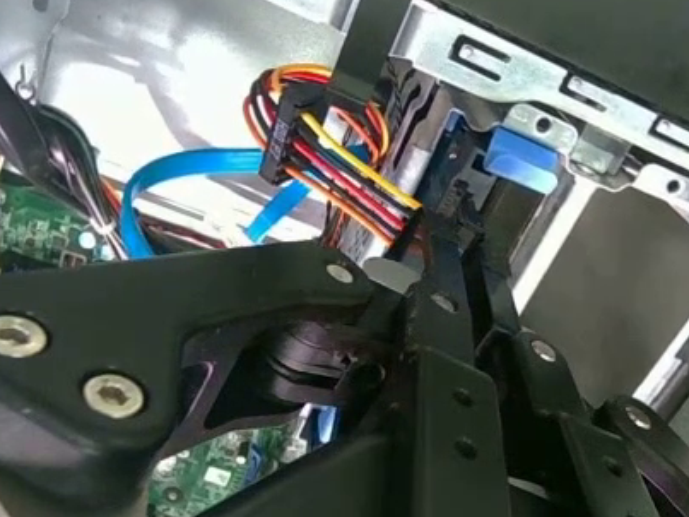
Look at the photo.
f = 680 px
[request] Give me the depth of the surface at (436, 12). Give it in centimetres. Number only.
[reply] 13
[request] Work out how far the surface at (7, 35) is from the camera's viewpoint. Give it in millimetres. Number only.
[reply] 244
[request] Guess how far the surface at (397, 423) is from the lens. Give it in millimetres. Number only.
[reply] 87
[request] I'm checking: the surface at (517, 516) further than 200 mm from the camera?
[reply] no
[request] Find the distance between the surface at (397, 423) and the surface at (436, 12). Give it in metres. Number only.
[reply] 0.08
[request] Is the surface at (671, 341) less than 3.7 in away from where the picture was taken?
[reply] no
